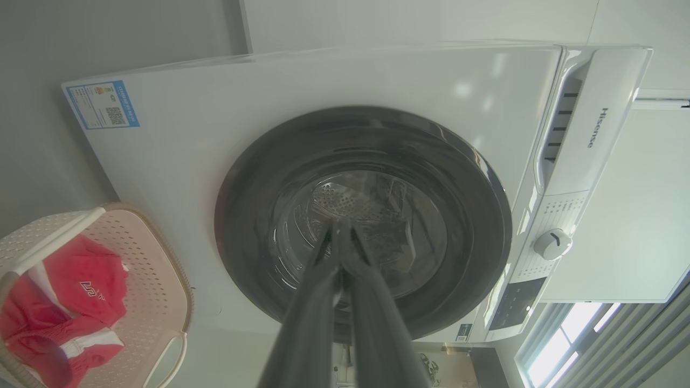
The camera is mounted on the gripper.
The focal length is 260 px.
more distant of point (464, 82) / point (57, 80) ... Point (57, 80).
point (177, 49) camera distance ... 0.67m.
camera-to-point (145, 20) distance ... 0.57m.
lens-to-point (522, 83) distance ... 0.32m.
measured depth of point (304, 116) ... 0.34m.
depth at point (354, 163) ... 0.39m.
